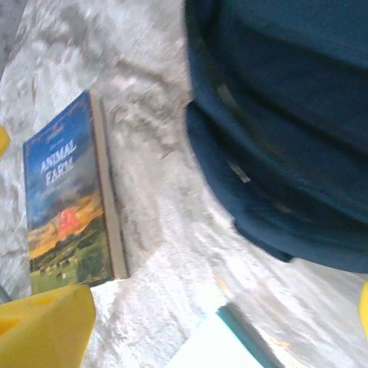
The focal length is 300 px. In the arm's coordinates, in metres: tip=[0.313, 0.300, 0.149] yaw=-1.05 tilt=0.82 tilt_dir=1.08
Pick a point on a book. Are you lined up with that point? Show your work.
Book: pixel (65, 208)
Going straight down, the gripper lands at: (320, 270)
Error right in the image ≈ -0.268 m
Error up in the image ≈ 0.060 m
Image right, in the arm's axes = (cos(yaw), sin(yaw)) = (cos(-1.05), sin(-1.05)) = (0.498, -0.867)
Image up, in the arm's axes = (-sin(yaw), cos(yaw)) = (0.867, 0.498)
Move = error right · image right + error up · image up = -0.268 · (0.498, -0.867) + 0.060 · (0.867, 0.498) = (-0.081, 0.262) m
Goal = tip + move = (0.313, 0.300) + (-0.081, 0.262) = (0.232, 0.562) m
Distance to move = √((-0.081)² + 0.262²) = 0.274 m
Lined up (within 0.02 m)? 0.274 ≥ 0.02, so no
